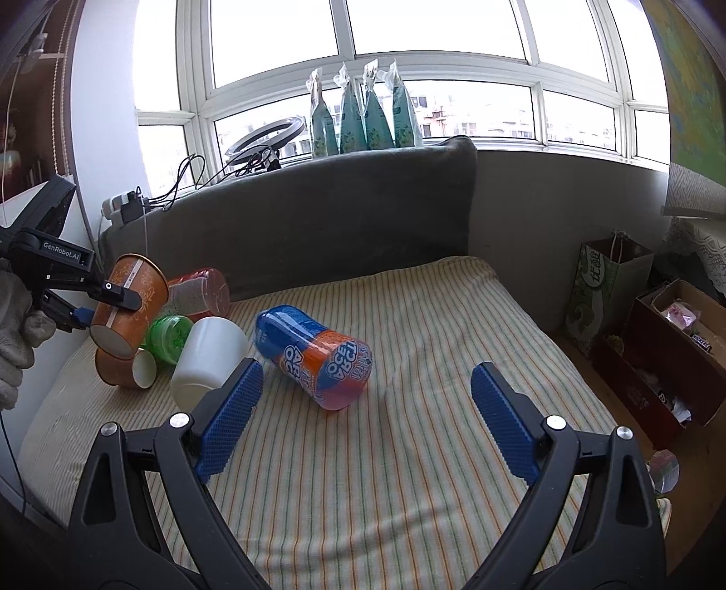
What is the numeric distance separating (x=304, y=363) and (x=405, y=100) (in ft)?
1.835

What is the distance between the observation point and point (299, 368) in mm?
220

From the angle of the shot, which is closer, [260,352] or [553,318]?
[260,352]

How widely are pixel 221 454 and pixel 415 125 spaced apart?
2.102 feet

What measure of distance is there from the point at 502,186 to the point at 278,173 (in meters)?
0.386

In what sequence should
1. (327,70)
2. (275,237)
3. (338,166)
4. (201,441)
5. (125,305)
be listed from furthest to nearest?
(327,70), (275,237), (338,166), (125,305), (201,441)

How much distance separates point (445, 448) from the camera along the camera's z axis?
18.0 cm

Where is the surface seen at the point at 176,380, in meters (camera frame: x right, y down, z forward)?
(-0.167, 0.083, 0.198)

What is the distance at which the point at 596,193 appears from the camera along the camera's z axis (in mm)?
422

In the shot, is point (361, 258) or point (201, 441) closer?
point (201, 441)

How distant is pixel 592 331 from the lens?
46.7 centimetres

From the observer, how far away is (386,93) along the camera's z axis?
0.525m

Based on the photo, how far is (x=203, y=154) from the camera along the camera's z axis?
3.391 ft

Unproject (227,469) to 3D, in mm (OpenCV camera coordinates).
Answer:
(-116, 155, 179)

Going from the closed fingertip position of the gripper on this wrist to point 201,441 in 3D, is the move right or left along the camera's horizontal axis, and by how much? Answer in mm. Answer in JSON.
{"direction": "left", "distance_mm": 48}

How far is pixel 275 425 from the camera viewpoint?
22.3cm

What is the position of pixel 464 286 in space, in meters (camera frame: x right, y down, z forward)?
(0.137, -0.001, 0.367)

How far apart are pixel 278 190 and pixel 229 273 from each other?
7.05 inches

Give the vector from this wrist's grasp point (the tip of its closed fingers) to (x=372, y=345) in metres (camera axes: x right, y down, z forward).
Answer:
(0.008, 0.027, 0.174)

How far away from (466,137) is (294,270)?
15.08 inches

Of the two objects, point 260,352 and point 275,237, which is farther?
point 275,237

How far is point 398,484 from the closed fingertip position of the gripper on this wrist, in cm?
11.0

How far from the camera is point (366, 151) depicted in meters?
0.428

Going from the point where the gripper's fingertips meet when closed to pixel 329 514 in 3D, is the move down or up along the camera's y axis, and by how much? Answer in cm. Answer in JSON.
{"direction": "down", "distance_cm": 12.0}

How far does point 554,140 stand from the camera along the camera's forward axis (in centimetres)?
103.8

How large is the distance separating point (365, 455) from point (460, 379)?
11.0cm

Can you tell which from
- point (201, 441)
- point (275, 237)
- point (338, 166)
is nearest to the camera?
point (201, 441)
